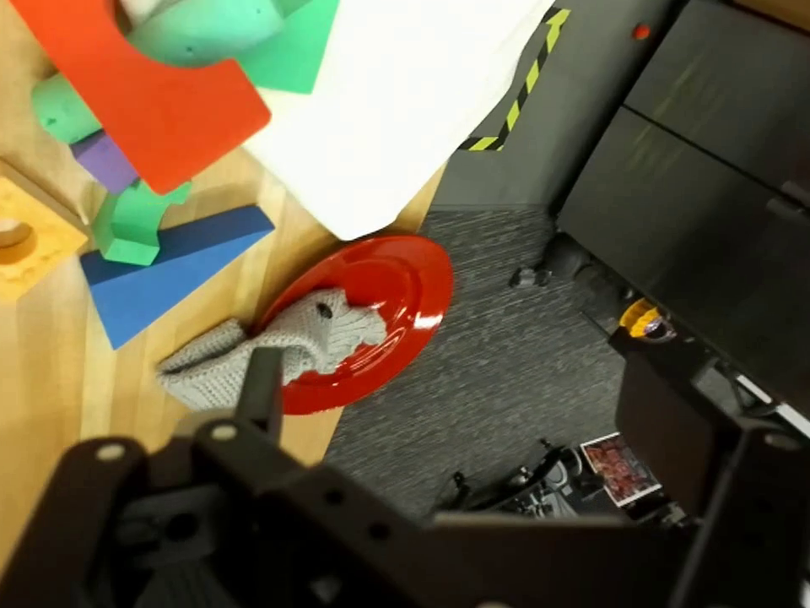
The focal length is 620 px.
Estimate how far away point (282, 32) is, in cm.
38.1
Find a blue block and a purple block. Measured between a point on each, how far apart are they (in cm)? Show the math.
Blue block: pixel (139, 292), depth ≈ 48.2 cm
Purple block: pixel (98, 153), depth ≈ 39.1 cm
Difference in the image plane ≈ 8.6 cm
Depth difference = 48.2 − 39.1 = 9.1 cm
Total distance = √(difference in the image plane² + depth difference²) = √(8.6² + 9.1²) = 12.5 cm
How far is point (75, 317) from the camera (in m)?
0.513
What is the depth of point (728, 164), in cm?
222.6
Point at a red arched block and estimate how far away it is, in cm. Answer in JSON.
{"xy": [176, 115], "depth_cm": 32.7}
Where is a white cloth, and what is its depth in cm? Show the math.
Position in the image: (319, 330)
Edges: (163, 387), (377, 312)
Apparent size = √((377 − 163)² + (387 − 312)²) = 227 px
Real size ≈ 24.3 cm
Depth = focal length × real size ÷ apparent size = 620 × 24.3 ÷ 227 = 66.4 cm
